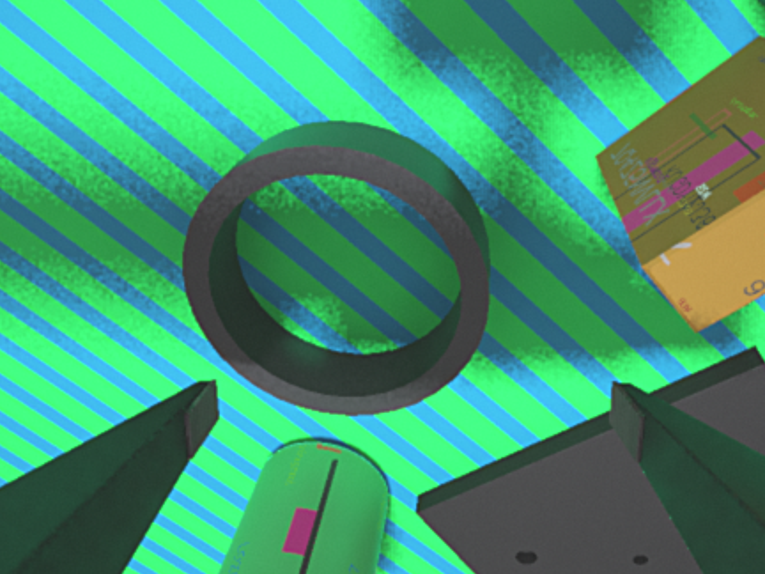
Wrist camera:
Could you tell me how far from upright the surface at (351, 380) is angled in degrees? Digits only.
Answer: 0
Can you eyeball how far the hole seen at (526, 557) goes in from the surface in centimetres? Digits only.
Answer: 0.6
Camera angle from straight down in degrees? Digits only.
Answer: 31
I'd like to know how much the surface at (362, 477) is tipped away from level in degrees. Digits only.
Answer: 90
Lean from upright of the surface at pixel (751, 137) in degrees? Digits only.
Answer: 0
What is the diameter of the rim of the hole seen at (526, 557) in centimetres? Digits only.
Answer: 0.9
